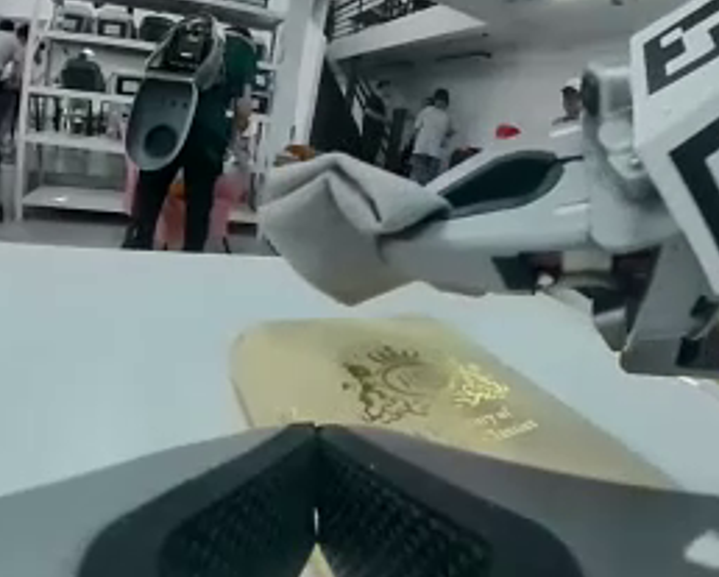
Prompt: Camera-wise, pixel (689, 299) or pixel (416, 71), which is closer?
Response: pixel (689, 299)

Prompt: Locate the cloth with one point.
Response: (335, 232)

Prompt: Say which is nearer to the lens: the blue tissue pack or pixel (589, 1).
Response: not in the image

